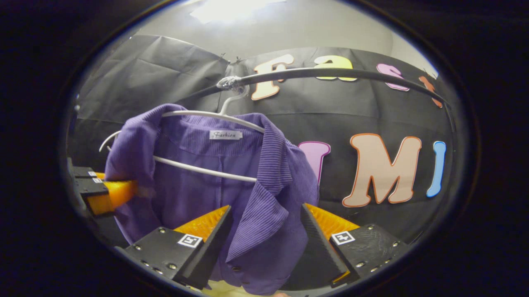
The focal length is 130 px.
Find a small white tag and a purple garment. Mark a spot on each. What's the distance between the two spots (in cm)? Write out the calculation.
Small white tag: pixel (217, 134), depth ≈ 18.5 cm
Purple garment: pixel (180, 193), depth ≈ 14.3 cm
Gap in the image plane ≈ 10.1 cm
Depth gap = 18.5 − 14.3 = 4.2 cm
Straight-line distance = √(gap in the image plane² + depth gap²) = √(10.1² + 4.2²) = 10.9 cm
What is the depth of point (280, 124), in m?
0.573
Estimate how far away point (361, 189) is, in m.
0.371
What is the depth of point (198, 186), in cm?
15.9
